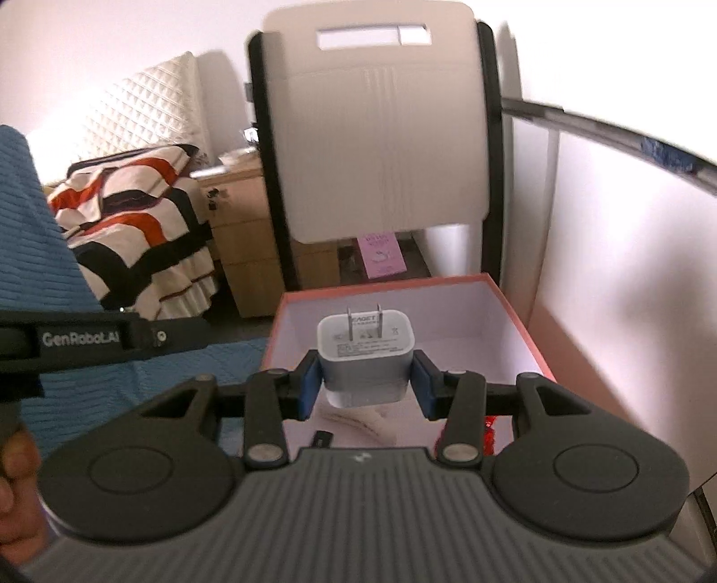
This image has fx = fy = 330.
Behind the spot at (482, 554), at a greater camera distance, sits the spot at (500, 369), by 42.4 centimetres.
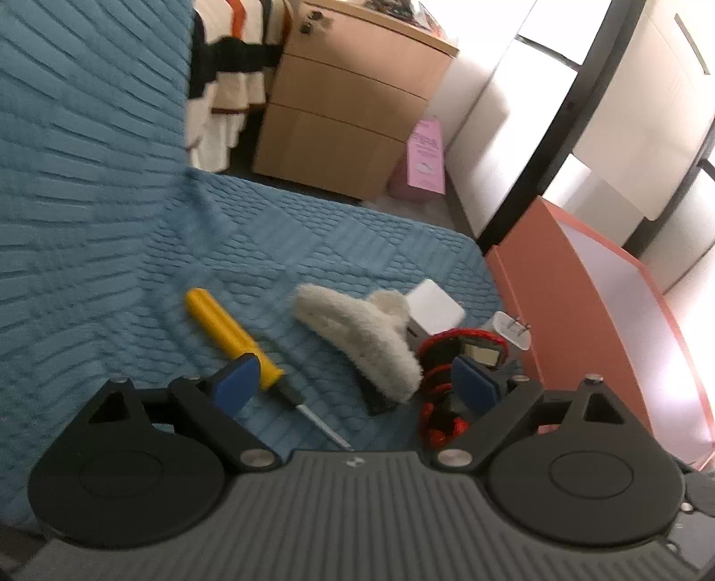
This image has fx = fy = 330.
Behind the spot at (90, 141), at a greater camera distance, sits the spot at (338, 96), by 71.3 centimetres.
